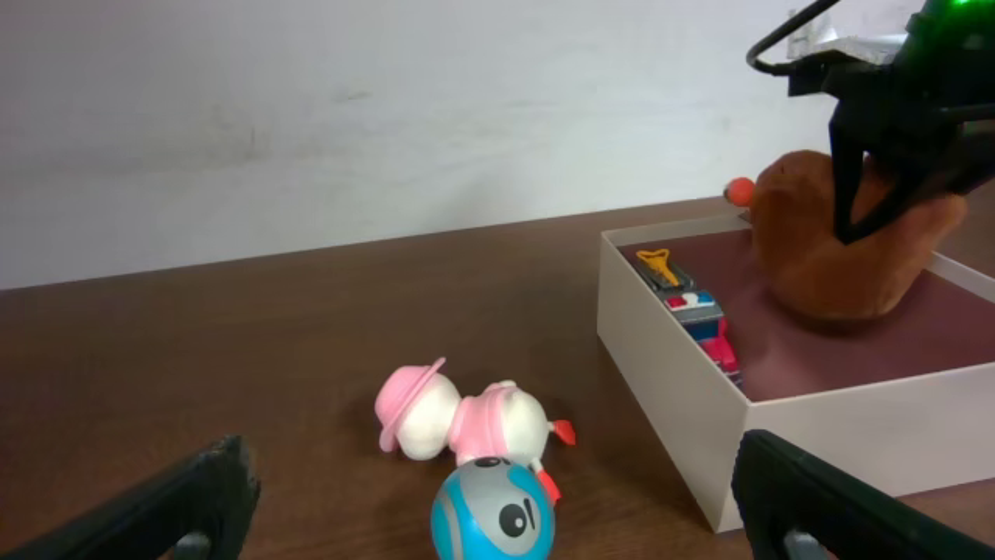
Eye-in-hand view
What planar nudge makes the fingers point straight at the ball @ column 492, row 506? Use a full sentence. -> Aiming the tool tip at the ball @ column 492, row 506 without moving forward requires 0.1in left and 4.4in down.
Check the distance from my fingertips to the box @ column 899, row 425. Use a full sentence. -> The distance from the fingertips to the box is 9.0in.
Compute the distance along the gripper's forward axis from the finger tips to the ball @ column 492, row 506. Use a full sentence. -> Along the tool axis, the ball @ column 492, row 506 sits beyond the tool tip by 3.3in.
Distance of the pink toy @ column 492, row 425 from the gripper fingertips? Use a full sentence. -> The gap between the jaw tips and the pink toy @ column 492, row 425 is about 7.7in.
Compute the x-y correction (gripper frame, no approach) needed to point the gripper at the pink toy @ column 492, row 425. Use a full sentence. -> In the gripper frame, pointing the fingers straight at the pink toy @ column 492, row 425 calls for a shift of 0.2in left and 4.9in down.
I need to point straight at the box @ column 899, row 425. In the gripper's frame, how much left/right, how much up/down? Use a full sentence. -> The in-plane displacement from the gripper axis to the box @ column 899, row 425 amounts to 7.2in right and 3.4in down.
